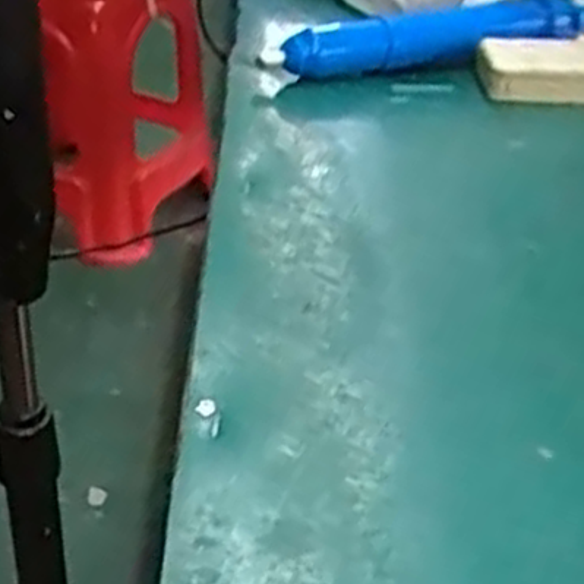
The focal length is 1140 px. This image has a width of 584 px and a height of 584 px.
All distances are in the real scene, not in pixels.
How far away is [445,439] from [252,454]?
0.061 meters

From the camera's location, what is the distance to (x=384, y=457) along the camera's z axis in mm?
334

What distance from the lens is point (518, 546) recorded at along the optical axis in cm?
30.1

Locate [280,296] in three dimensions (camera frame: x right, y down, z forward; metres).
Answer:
(-0.004, 0.002, 0.403)

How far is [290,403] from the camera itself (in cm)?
35.4

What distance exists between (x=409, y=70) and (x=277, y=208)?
6.76 inches

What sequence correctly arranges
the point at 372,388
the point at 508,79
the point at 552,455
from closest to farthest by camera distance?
the point at 552,455 < the point at 372,388 < the point at 508,79

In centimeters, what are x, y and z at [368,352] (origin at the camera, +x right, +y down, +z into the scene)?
(2.6, 2.0, 38.5)

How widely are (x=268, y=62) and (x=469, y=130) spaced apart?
11.0cm

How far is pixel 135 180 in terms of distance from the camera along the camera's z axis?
6.556 ft

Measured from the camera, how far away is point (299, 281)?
1.352 feet

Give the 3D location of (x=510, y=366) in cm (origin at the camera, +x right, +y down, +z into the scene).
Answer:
(7.3, 2.5, 38.1)

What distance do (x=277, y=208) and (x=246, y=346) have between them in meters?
0.102

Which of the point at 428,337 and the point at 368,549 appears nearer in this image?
the point at 368,549

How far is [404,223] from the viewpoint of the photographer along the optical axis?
18.15 inches

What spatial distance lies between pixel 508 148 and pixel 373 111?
82 millimetres

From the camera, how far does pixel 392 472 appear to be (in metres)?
0.329

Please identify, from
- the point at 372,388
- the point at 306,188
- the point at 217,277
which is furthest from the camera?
the point at 306,188

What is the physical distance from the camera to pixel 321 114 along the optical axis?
0.567 metres

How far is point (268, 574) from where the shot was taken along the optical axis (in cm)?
28.5

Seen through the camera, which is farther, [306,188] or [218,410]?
[306,188]

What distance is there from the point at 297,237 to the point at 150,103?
186.7 cm
